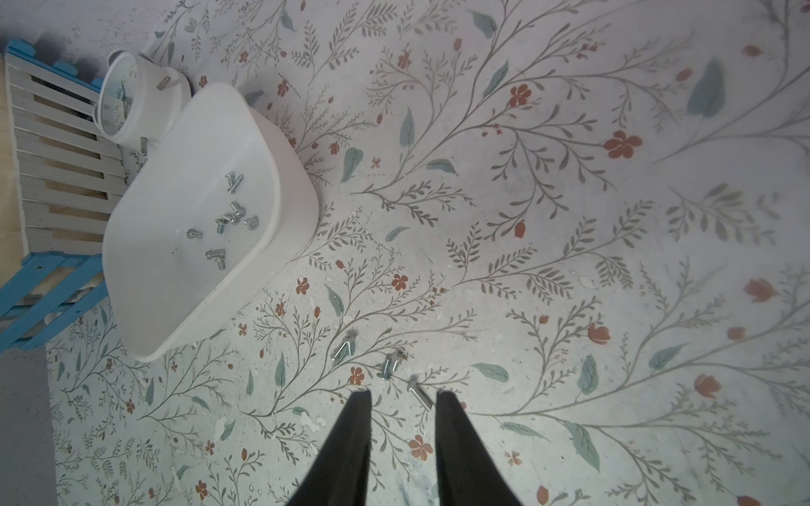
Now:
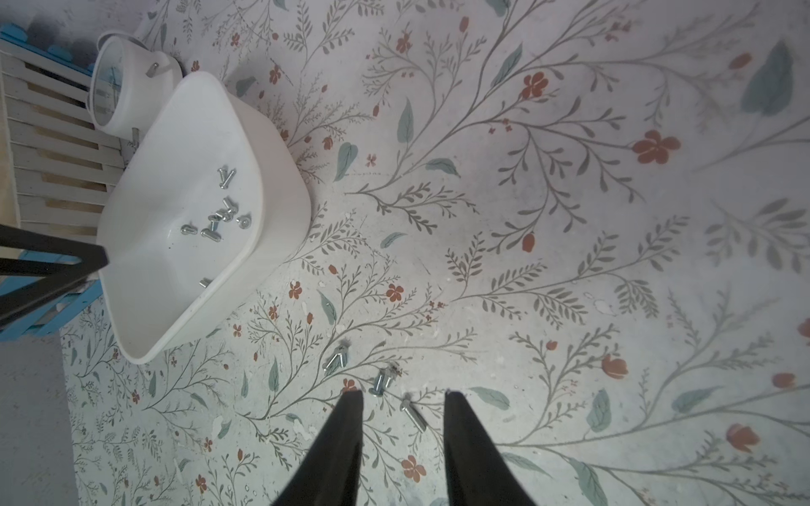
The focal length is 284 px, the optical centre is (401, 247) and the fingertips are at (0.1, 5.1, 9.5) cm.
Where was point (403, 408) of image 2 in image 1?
[409, 389]
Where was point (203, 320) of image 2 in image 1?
[213, 317]
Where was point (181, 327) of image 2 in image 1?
[192, 323]
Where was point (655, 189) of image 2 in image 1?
[624, 179]
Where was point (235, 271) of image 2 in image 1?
[249, 265]
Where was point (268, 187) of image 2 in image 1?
[284, 185]
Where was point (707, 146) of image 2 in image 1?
[663, 142]
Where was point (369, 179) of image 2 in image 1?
[374, 179]
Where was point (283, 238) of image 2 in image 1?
[292, 236]
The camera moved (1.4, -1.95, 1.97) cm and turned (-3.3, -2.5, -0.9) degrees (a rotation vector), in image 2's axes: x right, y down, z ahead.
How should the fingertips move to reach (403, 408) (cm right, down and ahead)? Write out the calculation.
In image 1: (409, 389)
Lens distortion: small
Corrected for the turn = (409, 389) rotated by (3.3, 2.5, 0.9) degrees = (419, 370)
Shift in y = 370 - 408 = -38 px
Pixels from centre = 370 - 247 = 123 px
Depth = (focal length * move down - pixels from centre * move ahead) / shift = (284 * (-1.95) - 123 * 1.97) / (-38) = (-553.8 - 242.31) / (-38) = -796.11 / (-38) = 21.0 cm
Right of the camera: about 0.1 cm
Down from the camera: about 11.2 cm
Offset = (right, down, depth) - fingertips = (0.1, 11.2, 21.0) - (0.1, 5.1, 9.5) = (0.0, 6.1, 11.5) cm
If I closed now, would that point be between the fingertips? no
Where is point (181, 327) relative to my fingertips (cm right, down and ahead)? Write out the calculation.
In image 1: (192, 323)
Lens distortion: small
Corrected for the turn = (192, 323) rotated by (3.3, 2.5, 0.9) degrees = (212, 301)
Shift in x = 212 - 181 = 31 px
Pixels from centre = 212 - 401 = -189 px
Depth = (focal length * move right - pixels from centre * move ahead) / shift = (284 * 1.4 - (-189) * 1.97) / 31 = (397.6 - (-372.33)) / 31 = 769.93 / 31 = 24.8 cm
Right of the camera: about -19.3 cm
Down from the camera: about 6.6 cm
Offset = (right, down, depth) - fingertips = (-19.3, 6.6, 24.8) - (0.1, 5.1, 9.5) = (-19.4, 1.5, 15.3) cm
If I closed now, would that point be between the fingertips? no
